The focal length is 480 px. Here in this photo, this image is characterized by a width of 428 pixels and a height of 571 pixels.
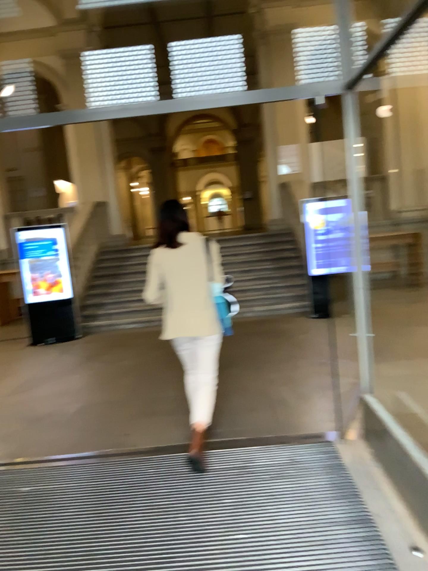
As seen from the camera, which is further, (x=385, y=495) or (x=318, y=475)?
(x=318, y=475)

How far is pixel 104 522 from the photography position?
101 inches

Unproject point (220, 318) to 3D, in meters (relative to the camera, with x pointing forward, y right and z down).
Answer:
(3.15, 0.04, 0.23)

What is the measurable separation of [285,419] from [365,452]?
0.78 meters

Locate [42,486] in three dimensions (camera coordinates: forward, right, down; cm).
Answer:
(302, -109, 128)

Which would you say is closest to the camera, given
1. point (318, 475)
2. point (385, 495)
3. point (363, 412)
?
point (385, 495)

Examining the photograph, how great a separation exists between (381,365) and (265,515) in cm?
239

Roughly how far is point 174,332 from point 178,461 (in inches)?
34.0

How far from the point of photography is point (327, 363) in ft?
16.1

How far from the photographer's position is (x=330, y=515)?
2439 mm

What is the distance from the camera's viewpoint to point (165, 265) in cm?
313

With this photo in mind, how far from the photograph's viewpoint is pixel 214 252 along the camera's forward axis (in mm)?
3176

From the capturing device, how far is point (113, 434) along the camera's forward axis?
3.68m

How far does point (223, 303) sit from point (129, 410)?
5.23ft

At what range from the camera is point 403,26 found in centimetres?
212

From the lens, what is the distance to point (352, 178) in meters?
3.19

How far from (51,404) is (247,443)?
2.10m

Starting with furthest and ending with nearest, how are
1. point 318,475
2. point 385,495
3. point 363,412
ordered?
point 363,412, point 318,475, point 385,495

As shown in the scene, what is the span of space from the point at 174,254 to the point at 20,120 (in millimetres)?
1359

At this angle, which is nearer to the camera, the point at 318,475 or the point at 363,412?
the point at 318,475

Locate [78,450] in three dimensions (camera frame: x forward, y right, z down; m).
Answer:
(3.47, -1.00, 1.21)

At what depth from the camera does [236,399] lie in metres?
4.17
